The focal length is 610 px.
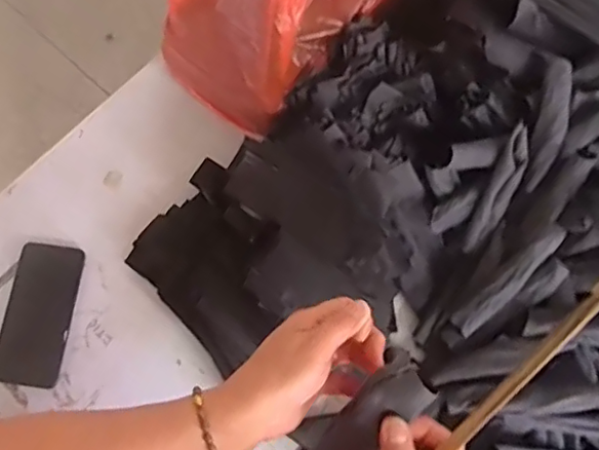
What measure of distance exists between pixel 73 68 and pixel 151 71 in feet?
3.324

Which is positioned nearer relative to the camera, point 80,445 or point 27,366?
point 80,445

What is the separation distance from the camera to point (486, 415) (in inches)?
16.91

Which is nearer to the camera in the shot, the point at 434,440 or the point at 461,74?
the point at 434,440

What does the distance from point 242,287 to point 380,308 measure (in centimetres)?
16.9

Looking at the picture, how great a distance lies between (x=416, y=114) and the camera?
0.713 metres

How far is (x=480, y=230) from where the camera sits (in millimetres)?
721

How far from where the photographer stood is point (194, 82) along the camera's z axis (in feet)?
2.517

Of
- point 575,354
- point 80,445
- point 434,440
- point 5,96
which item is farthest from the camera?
point 5,96

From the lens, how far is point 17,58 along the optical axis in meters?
1.706

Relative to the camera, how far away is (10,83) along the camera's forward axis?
5.635 feet

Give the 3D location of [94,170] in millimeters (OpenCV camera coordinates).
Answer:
(-268, -71, 765)

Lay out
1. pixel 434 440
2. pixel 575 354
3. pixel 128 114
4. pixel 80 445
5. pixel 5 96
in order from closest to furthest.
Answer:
pixel 80 445 → pixel 434 440 → pixel 575 354 → pixel 128 114 → pixel 5 96

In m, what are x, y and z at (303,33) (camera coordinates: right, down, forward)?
(0.003, -0.228, 0.718)

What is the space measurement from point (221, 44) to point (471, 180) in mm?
328

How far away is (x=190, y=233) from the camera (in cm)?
72.1

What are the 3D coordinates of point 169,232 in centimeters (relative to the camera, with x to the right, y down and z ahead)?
(-16.0, 0.9, 73.2)

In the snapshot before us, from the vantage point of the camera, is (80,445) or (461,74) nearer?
(80,445)

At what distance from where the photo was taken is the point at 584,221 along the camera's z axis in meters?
0.671

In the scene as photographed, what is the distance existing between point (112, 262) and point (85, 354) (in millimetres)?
114

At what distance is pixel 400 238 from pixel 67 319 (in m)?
0.404

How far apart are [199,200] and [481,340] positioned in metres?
0.360

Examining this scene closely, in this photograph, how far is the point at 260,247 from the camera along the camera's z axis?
682 millimetres
